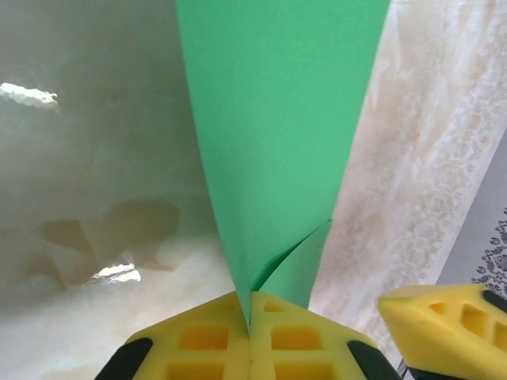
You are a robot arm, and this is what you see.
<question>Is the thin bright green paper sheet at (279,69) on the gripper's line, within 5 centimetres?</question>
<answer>nope</answer>
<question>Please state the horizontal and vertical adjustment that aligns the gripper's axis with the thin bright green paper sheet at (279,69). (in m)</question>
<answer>right 0.009; up 0.063</answer>
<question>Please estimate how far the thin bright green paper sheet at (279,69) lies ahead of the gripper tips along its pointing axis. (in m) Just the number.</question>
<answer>0.041</answer>
